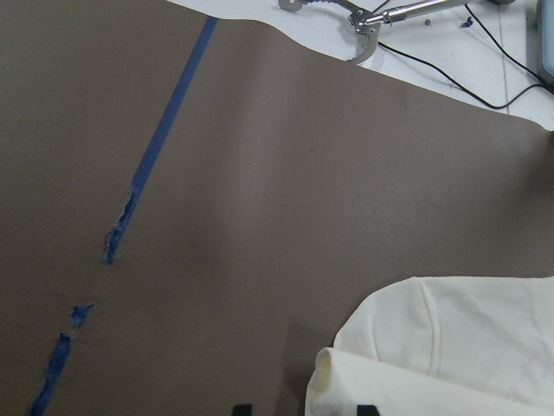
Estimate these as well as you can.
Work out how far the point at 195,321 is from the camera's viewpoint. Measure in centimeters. around 26 centimeters
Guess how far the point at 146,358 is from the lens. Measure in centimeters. around 24 centimeters
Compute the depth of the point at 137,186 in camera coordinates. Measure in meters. around 0.29 meters
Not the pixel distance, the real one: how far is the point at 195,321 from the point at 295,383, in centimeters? around 8 centimeters
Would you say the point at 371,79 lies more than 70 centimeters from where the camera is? no
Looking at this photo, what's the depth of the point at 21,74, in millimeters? around 311 millimeters
